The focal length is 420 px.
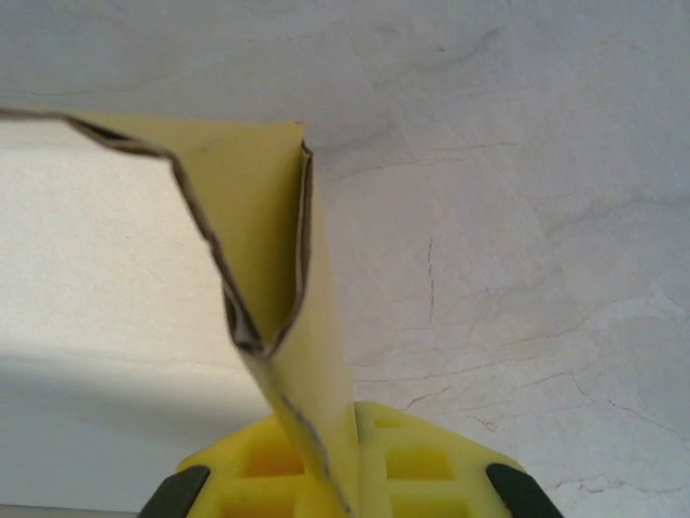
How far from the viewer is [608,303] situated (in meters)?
0.274

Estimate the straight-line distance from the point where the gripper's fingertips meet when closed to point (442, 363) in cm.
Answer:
15.4

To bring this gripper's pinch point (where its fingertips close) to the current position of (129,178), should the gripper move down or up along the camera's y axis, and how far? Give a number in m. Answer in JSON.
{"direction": "up", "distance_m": 0.069}

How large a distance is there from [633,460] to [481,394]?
0.424 feet

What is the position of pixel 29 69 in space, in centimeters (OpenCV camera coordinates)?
(-13.2, -8.1, 17.8)

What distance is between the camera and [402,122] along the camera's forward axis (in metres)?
0.233

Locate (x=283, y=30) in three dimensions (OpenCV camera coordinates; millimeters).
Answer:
(-29, -117, 214)

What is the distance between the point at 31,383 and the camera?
17.1 cm

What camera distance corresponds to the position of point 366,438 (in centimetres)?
7.2

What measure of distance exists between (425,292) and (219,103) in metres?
0.143

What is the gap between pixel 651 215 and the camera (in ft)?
0.951

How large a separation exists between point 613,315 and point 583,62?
0.168 metres

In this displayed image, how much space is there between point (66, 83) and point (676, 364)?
399mm

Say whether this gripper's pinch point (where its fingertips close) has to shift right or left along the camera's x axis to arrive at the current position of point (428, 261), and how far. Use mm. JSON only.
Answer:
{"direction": "right", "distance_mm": 47}

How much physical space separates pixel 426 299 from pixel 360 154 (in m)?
0.086

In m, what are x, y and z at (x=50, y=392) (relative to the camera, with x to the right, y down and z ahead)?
(-0.120, 0.054, 0.173)

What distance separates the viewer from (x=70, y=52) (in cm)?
18.4

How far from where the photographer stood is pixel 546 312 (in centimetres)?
25.8

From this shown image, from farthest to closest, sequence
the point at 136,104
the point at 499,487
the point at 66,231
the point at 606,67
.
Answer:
the point at 606,67 → the point at 136,104 → the point at 66,231 → the point at 499,487

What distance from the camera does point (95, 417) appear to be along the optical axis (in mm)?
178

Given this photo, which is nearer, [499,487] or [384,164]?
[499,487]

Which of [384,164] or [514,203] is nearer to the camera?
[384,164]

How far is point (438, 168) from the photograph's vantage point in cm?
23.8

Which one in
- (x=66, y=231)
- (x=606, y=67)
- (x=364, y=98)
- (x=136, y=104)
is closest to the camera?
(x=66, y=231)

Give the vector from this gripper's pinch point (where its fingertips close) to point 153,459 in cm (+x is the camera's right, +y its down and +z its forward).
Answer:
(-8.4, 5.2, 9.2)

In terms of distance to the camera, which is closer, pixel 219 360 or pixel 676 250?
pixel 219 360

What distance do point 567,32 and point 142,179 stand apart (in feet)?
0.901
